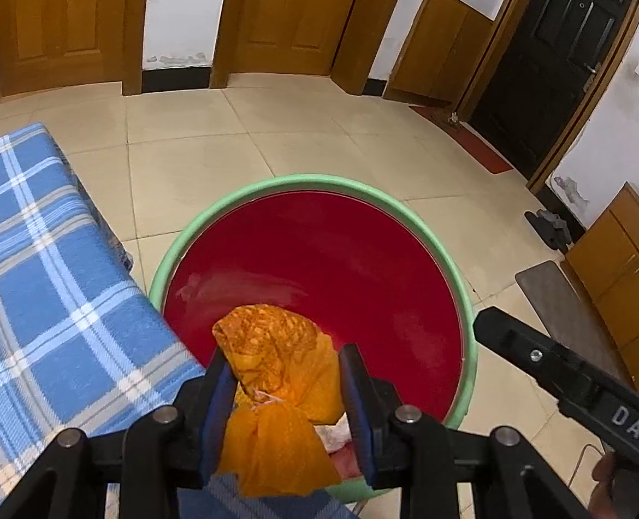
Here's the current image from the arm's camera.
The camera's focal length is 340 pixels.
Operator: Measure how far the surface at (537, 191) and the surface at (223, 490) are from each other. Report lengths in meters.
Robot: about 2.43 m
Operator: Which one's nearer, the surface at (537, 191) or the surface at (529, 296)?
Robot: the surface at (529, 296)
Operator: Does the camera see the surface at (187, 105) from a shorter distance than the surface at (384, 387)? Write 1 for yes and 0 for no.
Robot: 0
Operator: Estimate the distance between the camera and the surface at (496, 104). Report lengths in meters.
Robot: about 2.16 m
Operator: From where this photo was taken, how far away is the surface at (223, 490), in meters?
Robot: about 0.11 m
